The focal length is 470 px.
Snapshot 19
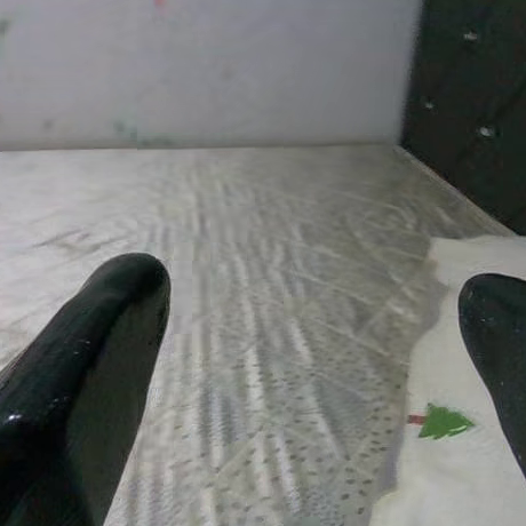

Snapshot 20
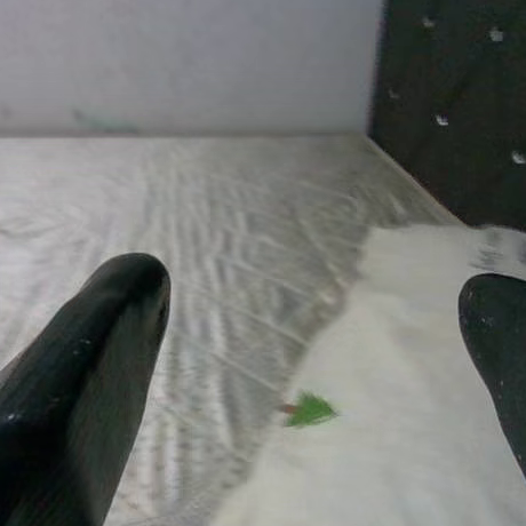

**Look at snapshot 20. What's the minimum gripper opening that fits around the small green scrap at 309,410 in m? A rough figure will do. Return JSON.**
{"answer_m": 0.04}

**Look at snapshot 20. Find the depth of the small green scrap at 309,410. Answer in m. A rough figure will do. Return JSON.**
{"answer_m": 0.39}

